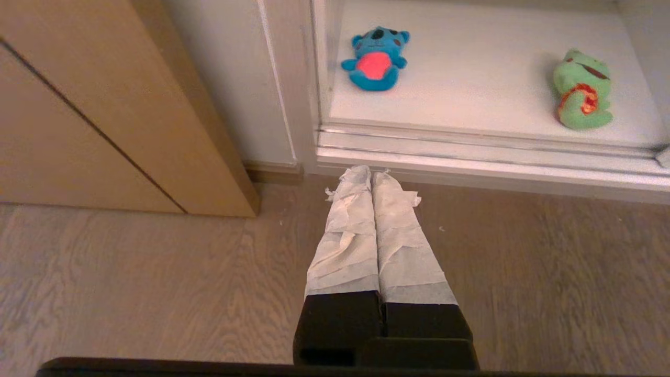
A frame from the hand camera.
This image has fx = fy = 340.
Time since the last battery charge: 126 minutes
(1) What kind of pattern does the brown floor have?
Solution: Wood grain
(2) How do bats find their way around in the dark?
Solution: Most bats make high-pitched calls and listen for the echoes.
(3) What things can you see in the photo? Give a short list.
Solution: Two soft toys, white shelf, taped gripper, floor, wooden panels
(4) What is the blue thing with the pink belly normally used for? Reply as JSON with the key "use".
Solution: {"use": "playing with or cuddling"}
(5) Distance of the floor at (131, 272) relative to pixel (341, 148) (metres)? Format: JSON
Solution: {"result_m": 0.507}
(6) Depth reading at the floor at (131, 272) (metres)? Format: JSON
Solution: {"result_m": 0.696}
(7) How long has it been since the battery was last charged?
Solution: 126 minutes
